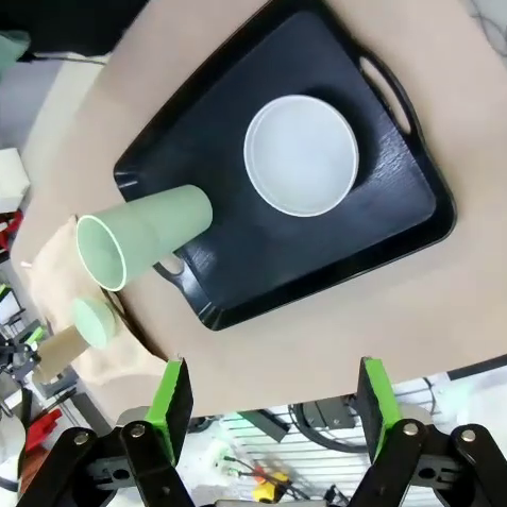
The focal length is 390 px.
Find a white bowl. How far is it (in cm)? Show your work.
Position in the image: (301, 154)
Endpoints: (301, 95), (301, 216)
Span in pixels = 216 - 95 = 121 px
Actual span ≈ 11.5 cm
Depth = focal length · actual span / span in pixels = 390 · 11.5 / 121 = 37.1 cm
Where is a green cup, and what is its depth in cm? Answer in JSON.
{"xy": [140, 243], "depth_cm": 38.0}
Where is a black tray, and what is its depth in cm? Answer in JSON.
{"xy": [402, 223], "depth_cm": 37.2}
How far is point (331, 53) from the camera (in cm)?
33.5
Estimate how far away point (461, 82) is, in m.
0.29
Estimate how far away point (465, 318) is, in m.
0.38
